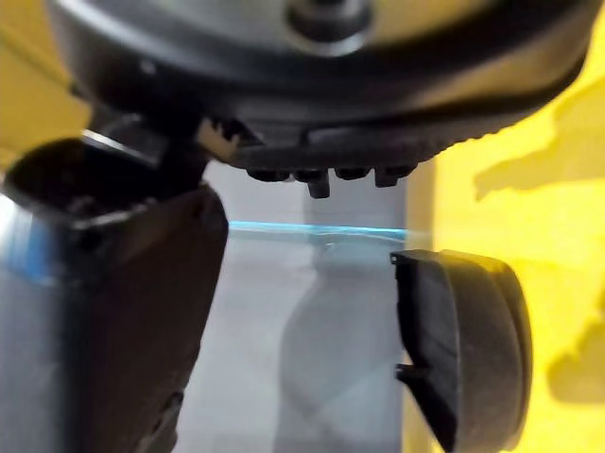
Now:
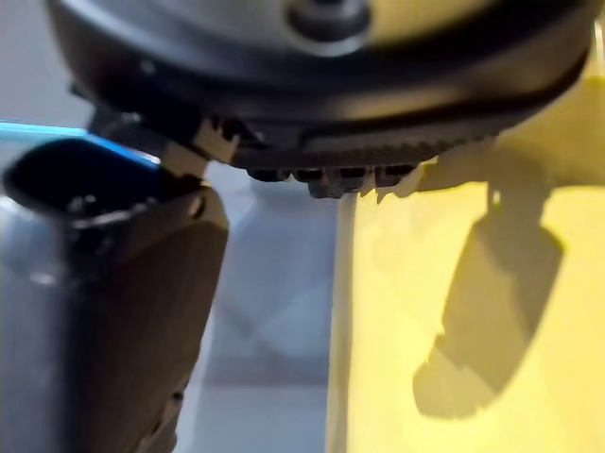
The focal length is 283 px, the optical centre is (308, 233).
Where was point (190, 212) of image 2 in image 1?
on the gripper
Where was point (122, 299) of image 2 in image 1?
on the gripper
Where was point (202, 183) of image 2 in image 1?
on the gripper
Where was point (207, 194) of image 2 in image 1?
on the gripper
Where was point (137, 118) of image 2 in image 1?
on the gripper
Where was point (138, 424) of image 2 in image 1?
on the gripper
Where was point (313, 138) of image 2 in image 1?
on the gripper
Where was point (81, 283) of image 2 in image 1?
on the gripper
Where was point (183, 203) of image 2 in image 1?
on the gripper
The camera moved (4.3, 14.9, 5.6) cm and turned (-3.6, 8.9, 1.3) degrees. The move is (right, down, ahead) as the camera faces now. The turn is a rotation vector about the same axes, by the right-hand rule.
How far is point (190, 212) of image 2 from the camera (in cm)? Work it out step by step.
Match in image 1: it moves with the camera, so can't triangulate
Depth by eye ~ 5.7 cm
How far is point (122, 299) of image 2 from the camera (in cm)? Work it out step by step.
Match in image 1: it moves with the camera, so can't triangulate
Depth by eye ~ 4.8 cm
